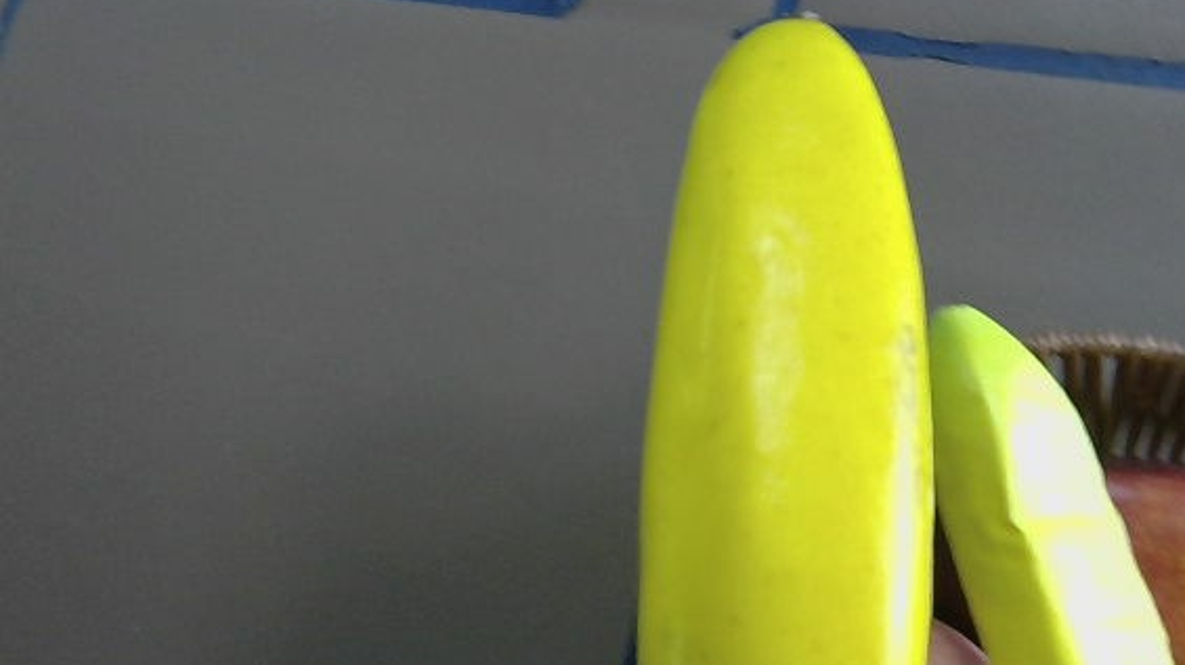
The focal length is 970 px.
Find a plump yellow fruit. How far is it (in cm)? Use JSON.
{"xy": [785, 590], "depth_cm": 11.4}
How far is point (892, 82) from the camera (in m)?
0.357
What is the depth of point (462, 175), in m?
0.400
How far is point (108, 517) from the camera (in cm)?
41.2
